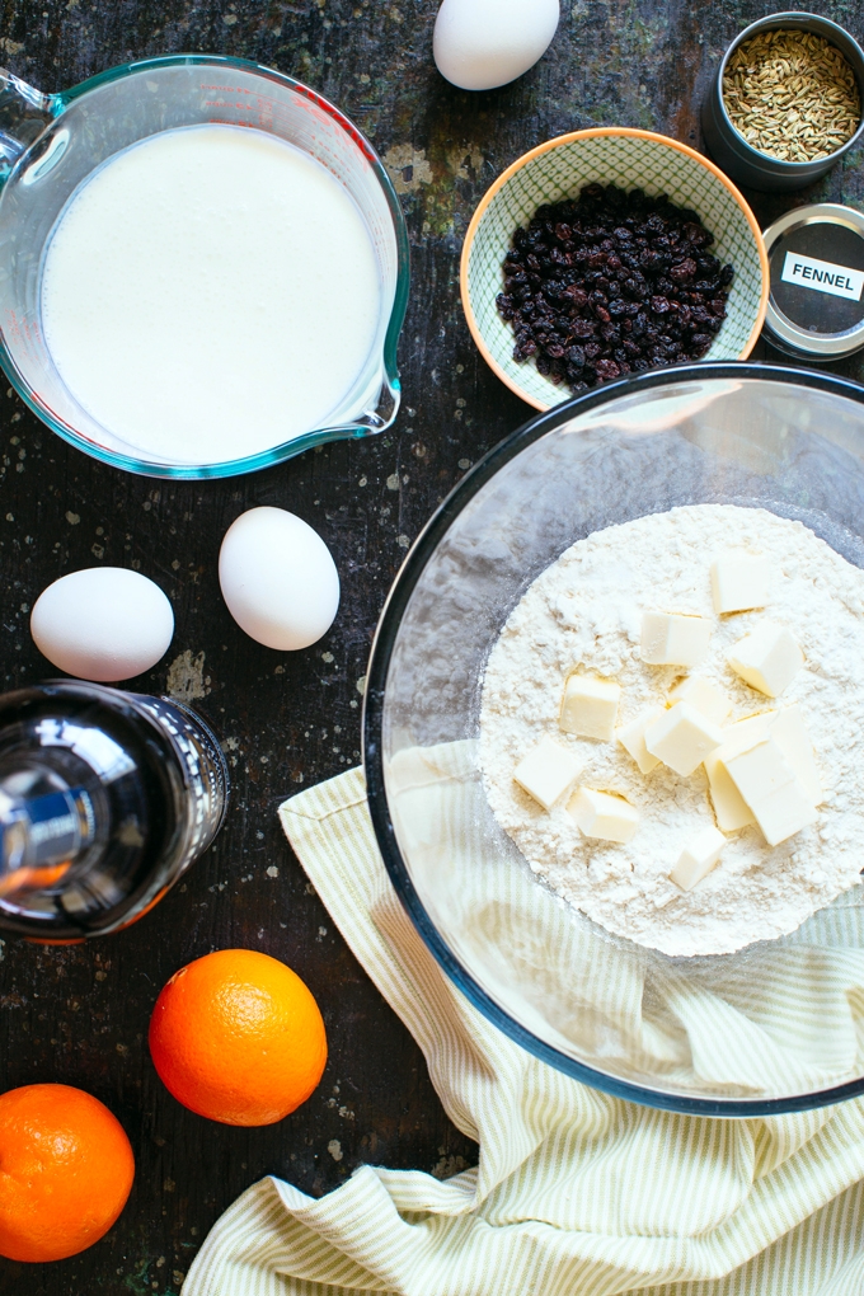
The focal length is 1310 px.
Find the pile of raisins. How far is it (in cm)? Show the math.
Position in the image: (611, 287)
Edges: (497, 304), (731, 270)
Size in the image = √((731 − 497)² + (304 − 270)²) = 236 px
Physical size ≈ 9.2 cm
Distance from the camera = focal length × physical size / size in the image = 1310 × 9.2 / 236 = 51.1 cm
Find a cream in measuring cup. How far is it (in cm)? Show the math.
Position in the image: (210, 294)
Edges: (52, 358), (366, 229)
Size in the image = √((366 − 52)² + (358 − 229)²) = 339 px
Physical size ≈ 12.6 cm
Distance from the camera = focal length × physical size / size in the image = 1310 × 12.6 / 339 = 48.7 cm
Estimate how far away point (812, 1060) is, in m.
0.48
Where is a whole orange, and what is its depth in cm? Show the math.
Position in the image: (239, 1038)
Edges: (173, 976), (304, 1102)
Size in the image = √((304 − 173)² + (1102 − 976)²) = 182 px
Physical size ≈ 6.7 cm
Distance from the camera = focal length × physical size / size in the image = 1310 × 6.7 / 182 = 48.2 cm
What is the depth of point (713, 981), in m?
0.49
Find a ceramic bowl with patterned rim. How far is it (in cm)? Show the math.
Position in the image: (627, 174)
Edges: (461, 262), (751, 212)
Size in the image = √((751 − 461)² + (262 − 212)²) = 294 px
Physical size ≈ 11.4 cm
Distance from the camera = focal length × physical size / size in the image = 1310 × 11.4 / 294 = 50.8 cm
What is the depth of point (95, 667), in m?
0.50
